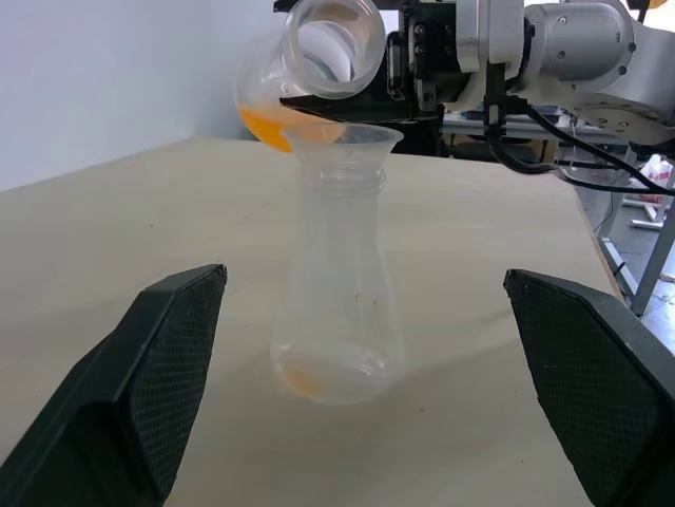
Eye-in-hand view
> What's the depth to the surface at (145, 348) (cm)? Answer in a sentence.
I'd estimate 6.3 centimeters.
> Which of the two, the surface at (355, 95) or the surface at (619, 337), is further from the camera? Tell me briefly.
The surface at (355, 95), by depth.
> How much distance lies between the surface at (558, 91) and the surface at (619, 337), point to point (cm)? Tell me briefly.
Best guess: 23.3 centimeters.
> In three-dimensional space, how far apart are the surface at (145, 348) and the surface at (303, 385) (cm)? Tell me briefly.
Close to 20.0 centimeters.
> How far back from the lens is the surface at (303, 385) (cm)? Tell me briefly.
Around 25.2 centimeters.
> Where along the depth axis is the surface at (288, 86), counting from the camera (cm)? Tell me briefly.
Around 23.5 centimeters.
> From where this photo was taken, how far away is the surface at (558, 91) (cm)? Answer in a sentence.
I'd say 24.8 centimeters.
